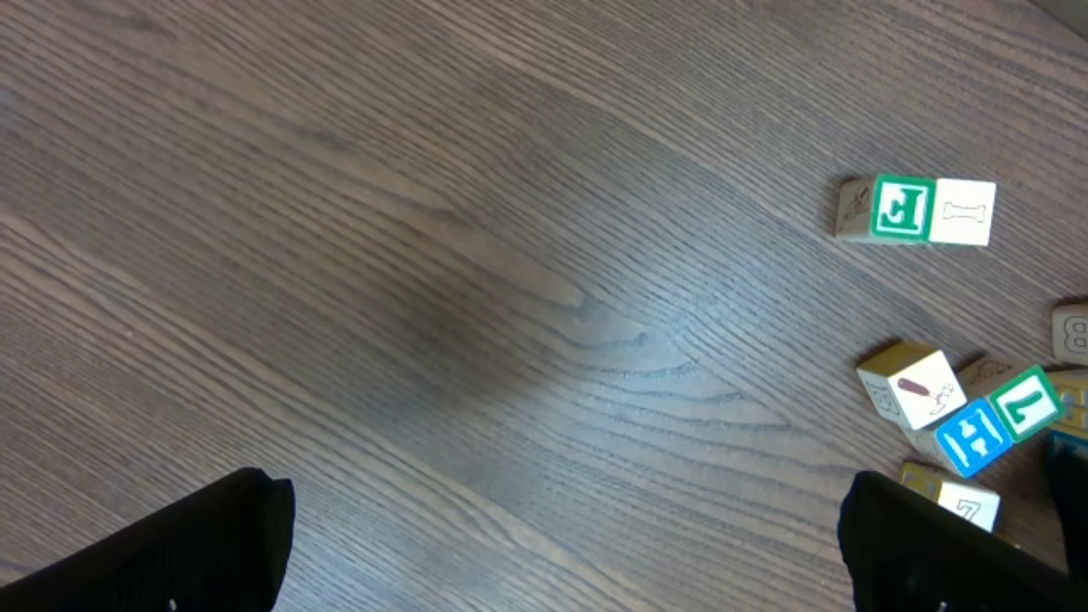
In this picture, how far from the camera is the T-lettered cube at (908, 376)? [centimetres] 27.0 cm.
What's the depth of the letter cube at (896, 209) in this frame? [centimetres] About 26.3 cm from the camera.
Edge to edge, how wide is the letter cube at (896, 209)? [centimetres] Maybe 3.0 cm.
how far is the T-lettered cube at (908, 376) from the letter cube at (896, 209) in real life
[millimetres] It's about 82 mm.
